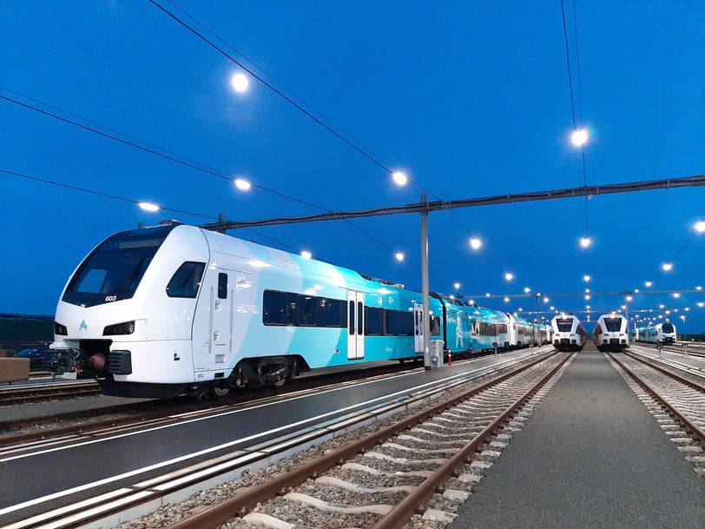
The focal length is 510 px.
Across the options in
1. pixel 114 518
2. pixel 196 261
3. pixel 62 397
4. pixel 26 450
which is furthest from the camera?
pixel 62 397

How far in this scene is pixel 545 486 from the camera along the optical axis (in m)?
5.80

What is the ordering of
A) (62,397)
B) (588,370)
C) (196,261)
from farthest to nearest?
(588,370)
(62,397)
(196,261)

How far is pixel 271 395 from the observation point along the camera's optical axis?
43.7 ft

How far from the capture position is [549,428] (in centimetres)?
930

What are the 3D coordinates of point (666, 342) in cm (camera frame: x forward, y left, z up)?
(6981, -4291, -1068)

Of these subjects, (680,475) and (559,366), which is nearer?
(680,475)

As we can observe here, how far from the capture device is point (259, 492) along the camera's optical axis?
16.6 ft

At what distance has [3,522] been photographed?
4.50 metres

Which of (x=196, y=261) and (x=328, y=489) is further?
(x=196, y=261)

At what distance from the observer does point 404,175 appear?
65.3 feet

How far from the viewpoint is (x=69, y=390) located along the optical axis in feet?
44.9

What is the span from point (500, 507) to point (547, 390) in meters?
11.1

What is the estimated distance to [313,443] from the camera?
7.62m

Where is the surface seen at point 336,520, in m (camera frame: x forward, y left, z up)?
(4.73, 0.15, -2.37)

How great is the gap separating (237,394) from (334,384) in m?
4.05

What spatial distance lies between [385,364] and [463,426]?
750 inches

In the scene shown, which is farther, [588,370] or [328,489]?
[588,370]

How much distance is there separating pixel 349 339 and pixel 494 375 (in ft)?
22.8

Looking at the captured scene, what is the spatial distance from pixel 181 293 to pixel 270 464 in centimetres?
481

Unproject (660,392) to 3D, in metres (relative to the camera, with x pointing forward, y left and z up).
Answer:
(14.77, -8.90, -3.69)

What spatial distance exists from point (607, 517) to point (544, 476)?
4.52 ft

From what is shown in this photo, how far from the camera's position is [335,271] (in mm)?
17094
